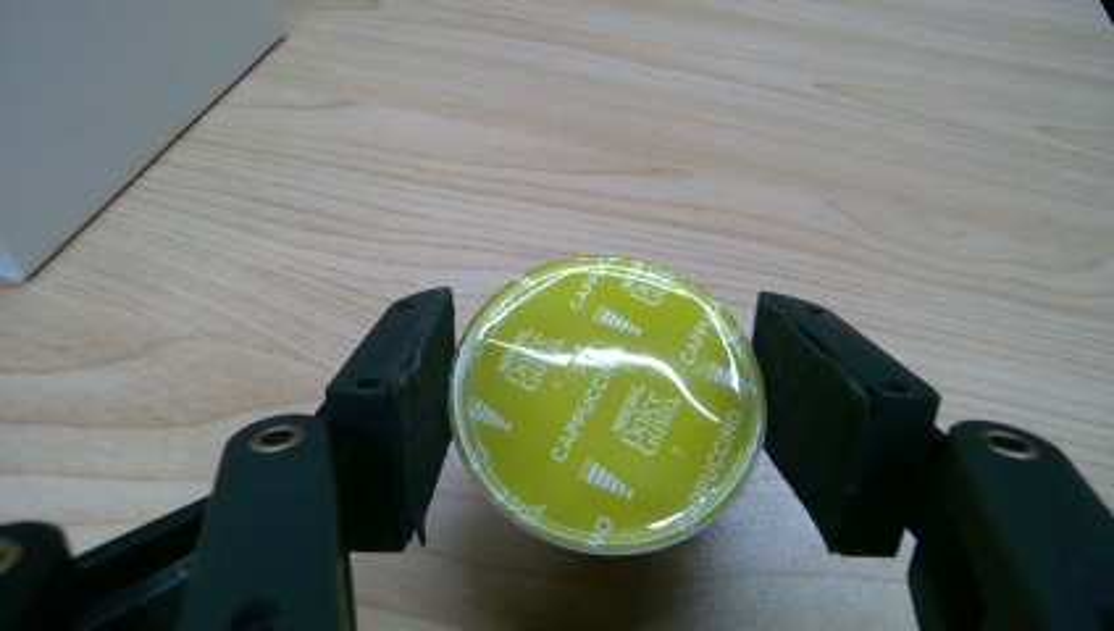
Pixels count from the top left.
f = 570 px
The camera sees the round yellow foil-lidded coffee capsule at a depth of 8.9 cm.
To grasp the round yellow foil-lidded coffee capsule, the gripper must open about 4.9 cm.
